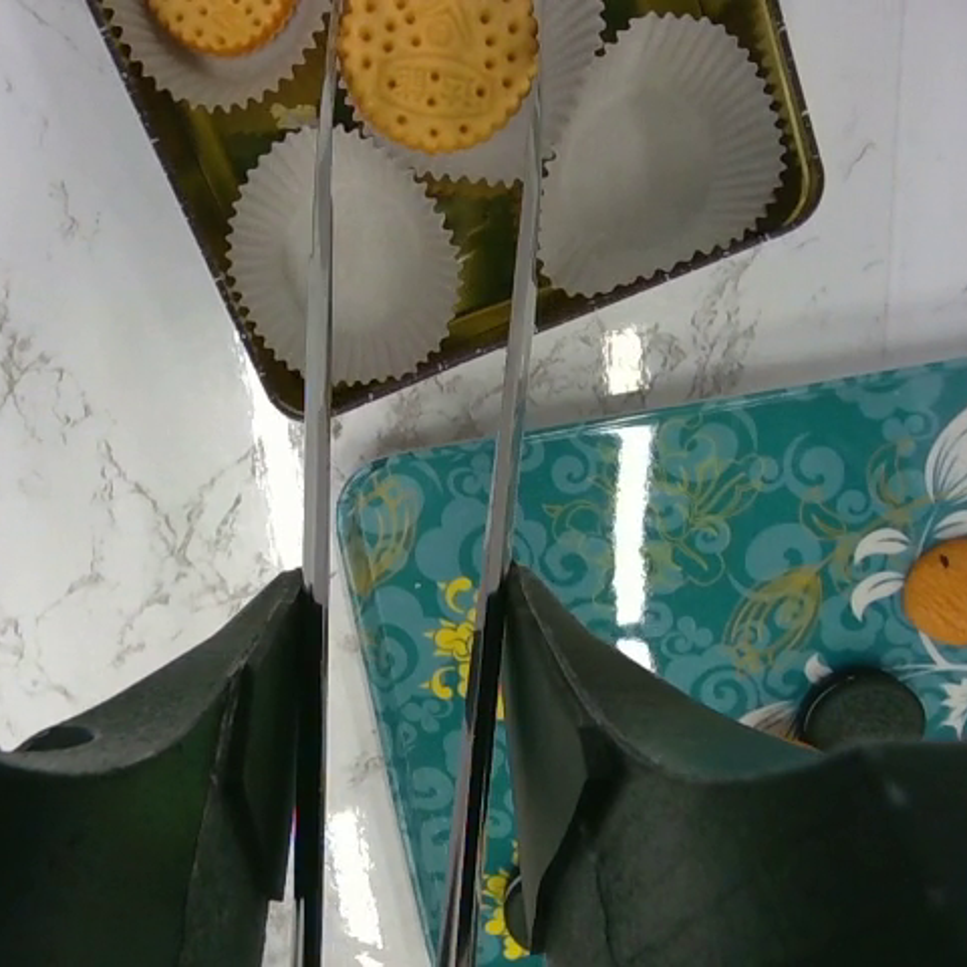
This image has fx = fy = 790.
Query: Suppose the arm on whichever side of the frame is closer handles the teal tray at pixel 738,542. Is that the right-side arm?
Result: yes
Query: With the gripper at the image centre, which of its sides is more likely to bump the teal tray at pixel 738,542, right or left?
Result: right
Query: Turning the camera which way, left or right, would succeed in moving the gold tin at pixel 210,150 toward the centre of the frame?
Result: left
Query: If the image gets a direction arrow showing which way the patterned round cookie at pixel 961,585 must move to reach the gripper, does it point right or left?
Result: left
